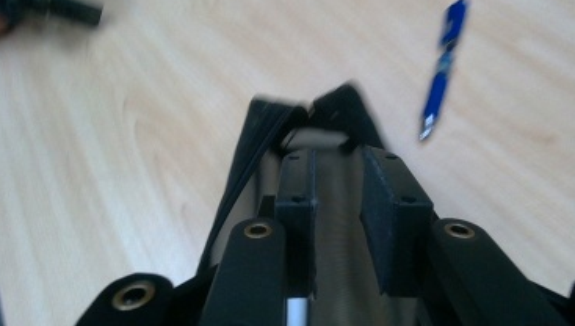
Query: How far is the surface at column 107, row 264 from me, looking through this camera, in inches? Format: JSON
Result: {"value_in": 8.8}
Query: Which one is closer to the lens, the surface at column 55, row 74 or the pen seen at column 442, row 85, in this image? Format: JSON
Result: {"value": "pen seen at column 442, row 85"}
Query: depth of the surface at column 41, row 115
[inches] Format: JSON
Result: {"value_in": 11.7}
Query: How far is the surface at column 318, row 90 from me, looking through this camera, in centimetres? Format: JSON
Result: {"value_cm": 26.5}
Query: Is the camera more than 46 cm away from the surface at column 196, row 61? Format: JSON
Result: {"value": false}
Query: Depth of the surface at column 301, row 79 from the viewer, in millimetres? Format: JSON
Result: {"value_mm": 272}
